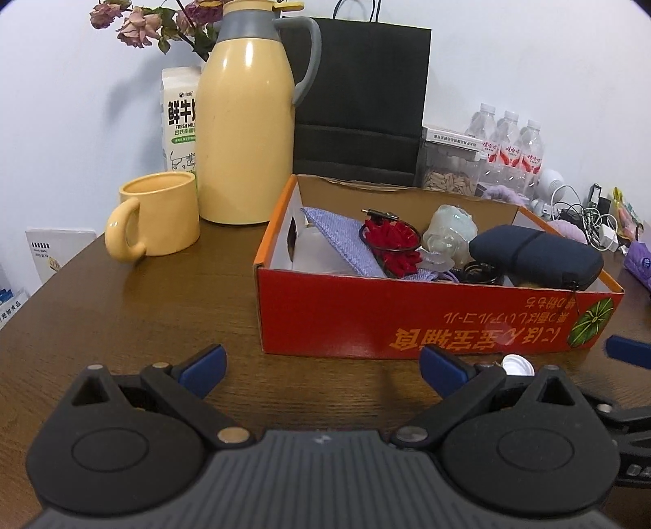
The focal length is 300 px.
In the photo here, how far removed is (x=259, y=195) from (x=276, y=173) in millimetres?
36

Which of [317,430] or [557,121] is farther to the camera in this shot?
[557,121]

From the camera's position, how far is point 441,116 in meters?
0.541

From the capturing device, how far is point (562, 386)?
69 mm

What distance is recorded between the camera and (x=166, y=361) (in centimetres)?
19.0

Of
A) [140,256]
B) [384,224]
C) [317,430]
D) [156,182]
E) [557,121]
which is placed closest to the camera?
[317,430]

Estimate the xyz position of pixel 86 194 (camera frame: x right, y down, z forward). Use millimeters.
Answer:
(-675, -219, 646)

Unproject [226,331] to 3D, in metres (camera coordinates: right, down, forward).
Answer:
(-0.075, 0.046, 0.224)

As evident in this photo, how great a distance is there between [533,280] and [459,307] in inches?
3.94

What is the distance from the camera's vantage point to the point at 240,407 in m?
0.167

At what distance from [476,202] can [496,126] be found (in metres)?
0.302

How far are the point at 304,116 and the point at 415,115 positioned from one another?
0.617ft

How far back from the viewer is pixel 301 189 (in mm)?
370

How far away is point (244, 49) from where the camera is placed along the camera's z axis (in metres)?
0.293

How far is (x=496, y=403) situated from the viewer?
0.080m

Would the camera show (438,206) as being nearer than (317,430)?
No

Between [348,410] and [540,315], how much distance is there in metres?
0.159

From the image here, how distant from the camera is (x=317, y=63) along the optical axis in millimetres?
319

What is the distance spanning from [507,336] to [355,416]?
0.426ft

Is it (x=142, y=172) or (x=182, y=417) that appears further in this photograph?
(x=142, y=172)

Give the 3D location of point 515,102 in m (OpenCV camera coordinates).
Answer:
(0.426, -0.376, 0.499)

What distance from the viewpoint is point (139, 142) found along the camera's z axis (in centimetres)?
58.2

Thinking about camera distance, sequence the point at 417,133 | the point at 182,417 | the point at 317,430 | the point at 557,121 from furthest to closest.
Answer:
the point at 557,121
the point at 417,133
the point at 317,430
the point at 182,417
